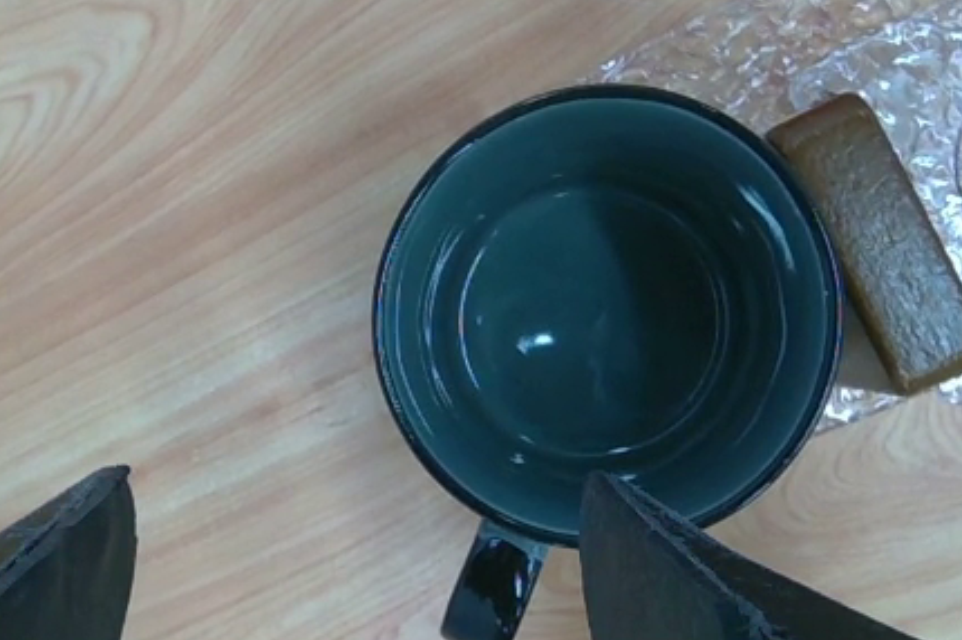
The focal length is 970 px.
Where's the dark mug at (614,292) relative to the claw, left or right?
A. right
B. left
A.
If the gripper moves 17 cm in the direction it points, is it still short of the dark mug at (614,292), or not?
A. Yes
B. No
B.
